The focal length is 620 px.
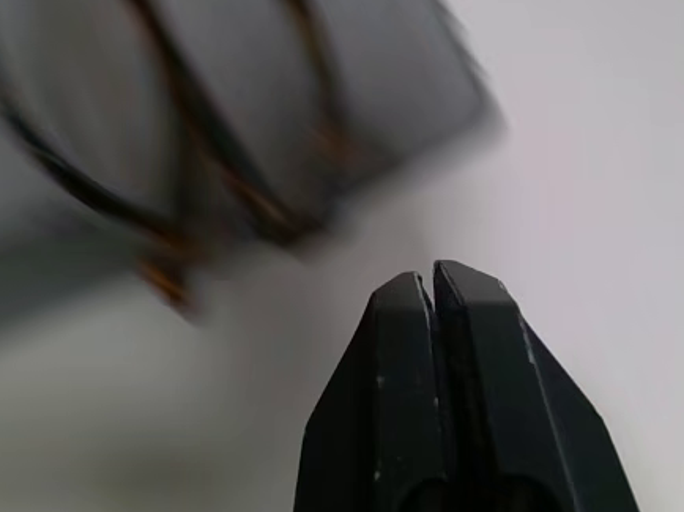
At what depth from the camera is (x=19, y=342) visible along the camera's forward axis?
0.09 metres

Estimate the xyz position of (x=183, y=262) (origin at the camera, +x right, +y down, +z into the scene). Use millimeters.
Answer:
(-24, 1, 97)

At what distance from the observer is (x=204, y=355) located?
9.4 centimetres

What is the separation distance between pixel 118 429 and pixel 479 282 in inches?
2.15

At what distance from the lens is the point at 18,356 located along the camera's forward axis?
87 millimetres

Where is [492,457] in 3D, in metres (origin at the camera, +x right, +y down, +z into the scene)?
(0.014, 0.019, 0.058)

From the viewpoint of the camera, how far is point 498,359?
0.219 ft

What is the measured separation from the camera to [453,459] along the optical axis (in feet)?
0.20

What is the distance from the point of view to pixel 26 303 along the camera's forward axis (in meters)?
0.09

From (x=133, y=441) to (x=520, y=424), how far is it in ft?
0.18

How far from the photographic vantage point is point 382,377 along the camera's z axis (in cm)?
6.6

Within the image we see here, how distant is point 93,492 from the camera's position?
8.6 centimetres

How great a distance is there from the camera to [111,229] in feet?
0.31

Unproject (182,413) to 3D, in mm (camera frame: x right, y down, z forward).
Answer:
(-23, 23, 91)
